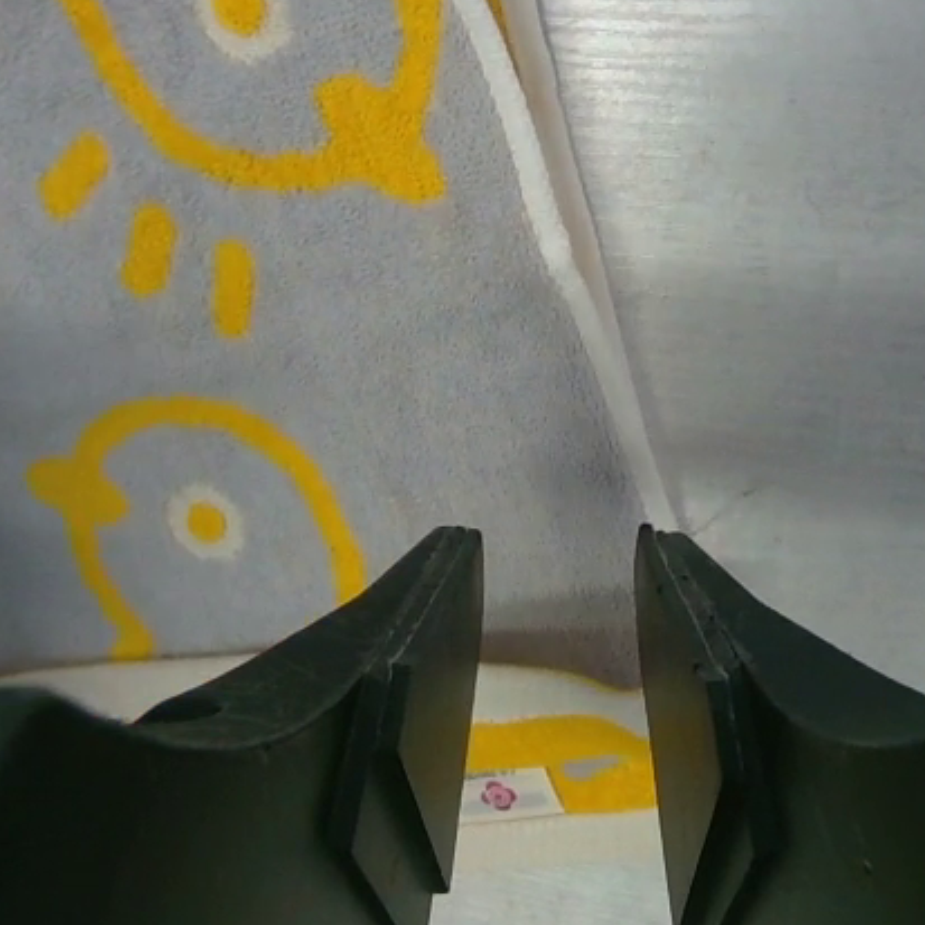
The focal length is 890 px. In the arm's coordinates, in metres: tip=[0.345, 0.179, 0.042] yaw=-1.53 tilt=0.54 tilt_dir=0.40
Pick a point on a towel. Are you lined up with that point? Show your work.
Towel: pixel (222, 310)
Going straight down, the gripper lands at: (585, 449)
Error right in the picture ≈ -0.081 m
Error up in the picture ≈ 0.025 m
Picture right, in the arm's axes = (cos(yaw), sin(yaw)) = (cos(-1.53), sin(-1.53)) = (0.041, -0.999)
Picture up, in the arm's axes = (-sin(yaw), cos(yaw)) = (0.999, 0.041)
Move = error right × picture right + error up × picture up = -0.081 × (0.041, -0.999) + 0.025 × (0.999, 0.041) = (0.022, 0.082) m
Goal = tip + move = (0.345, 0.179) + (0.022, 0.082) = (0.367, 0.261) m
Length of the move = √(0.022² + 0.082²) = 0.085 m
Lined up (within 0.02 m)? 0.085 ≥ 0.02, so no
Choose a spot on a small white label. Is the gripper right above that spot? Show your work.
Small white label: pixel (498, 796)
Going straight down, the gripper lands at: (585, 449)
Error right in the picture ≈ -0.021 m
Error up in the picture ≈ -0.094 m
Picture right, in the arm's axes = (cos(yaw), sin(yaw)) = (cos(-1.53), sin(-1.53)) = (0.041, -0.999)
Picture up, in the arm's axes = (-sin(yaw), cos(yaw)) = (0.999, 0.041)
Move = error right × picture right + error up × picture up = -0.021 × (0.041, -0.999) + (-0.094) × (0.999, 0.041) = (-0.095, 0.017) m
Goal = tip + move = (0.345, 0.179) + (-0.095, 0.017) = (0.250, 0.196) m
Length of the move = √((-0.095)² + 0.017²) = 0.097 m
Lined up (within 0.02 m)? 0.097 ≥ 0.02, so no
